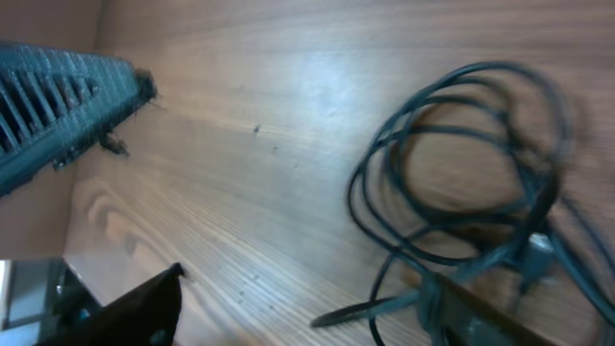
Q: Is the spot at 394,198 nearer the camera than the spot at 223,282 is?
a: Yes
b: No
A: a
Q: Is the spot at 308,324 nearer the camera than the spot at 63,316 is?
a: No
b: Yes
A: b
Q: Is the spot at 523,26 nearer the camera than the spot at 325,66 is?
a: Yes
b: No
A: a
